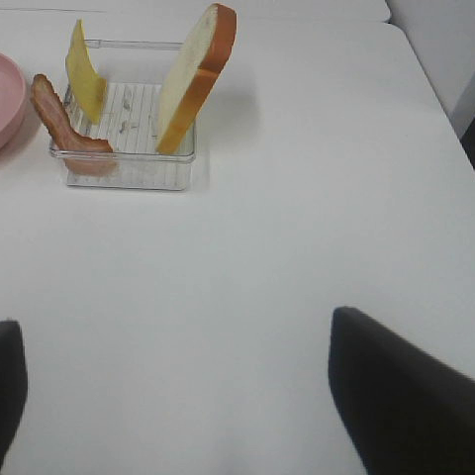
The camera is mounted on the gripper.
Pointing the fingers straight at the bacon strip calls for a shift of 10.0 cm left and 0.7 cm up.
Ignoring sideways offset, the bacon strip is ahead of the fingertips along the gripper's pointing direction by 34.7 cm.
